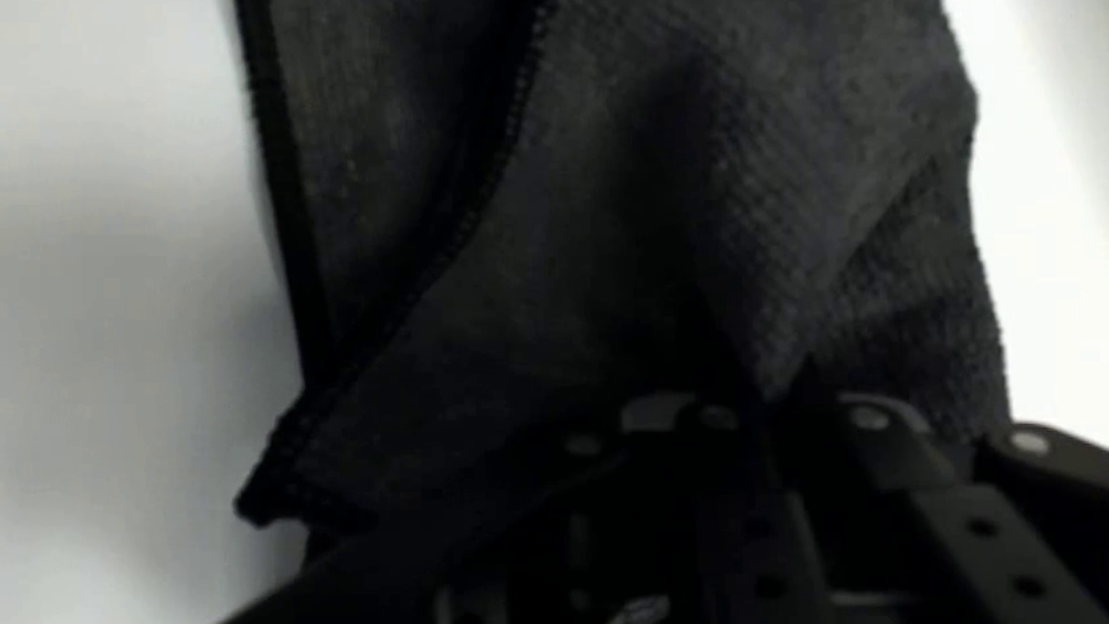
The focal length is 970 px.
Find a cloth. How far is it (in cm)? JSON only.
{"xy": [610, 78], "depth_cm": 14.5}
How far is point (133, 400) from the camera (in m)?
0.18
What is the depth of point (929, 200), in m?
0.15
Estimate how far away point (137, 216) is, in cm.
18.1
